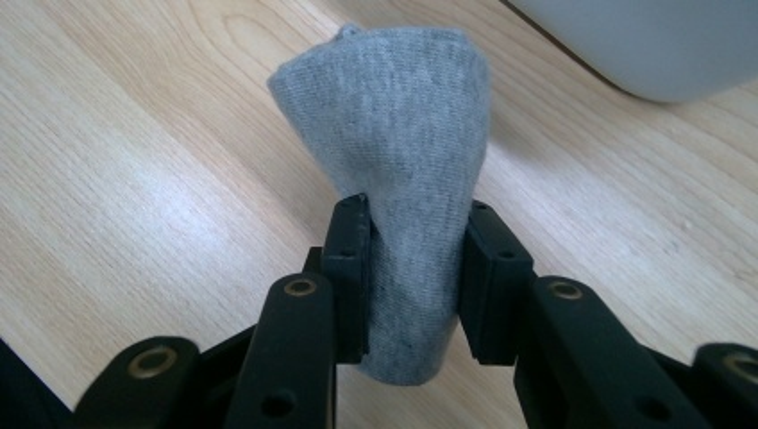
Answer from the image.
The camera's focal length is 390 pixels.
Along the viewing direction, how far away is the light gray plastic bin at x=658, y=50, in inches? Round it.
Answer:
4 inches
